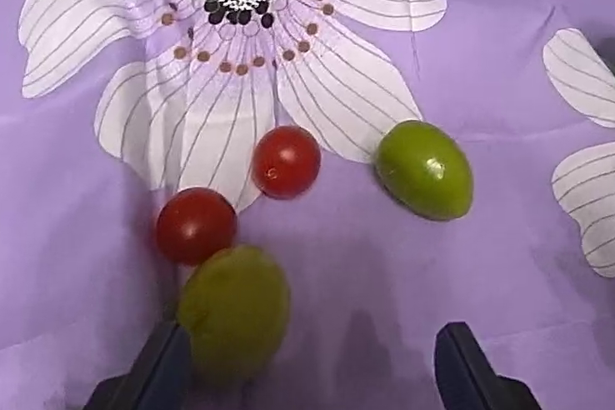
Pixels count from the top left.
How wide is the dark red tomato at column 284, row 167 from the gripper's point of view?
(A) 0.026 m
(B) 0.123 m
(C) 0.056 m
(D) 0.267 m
A

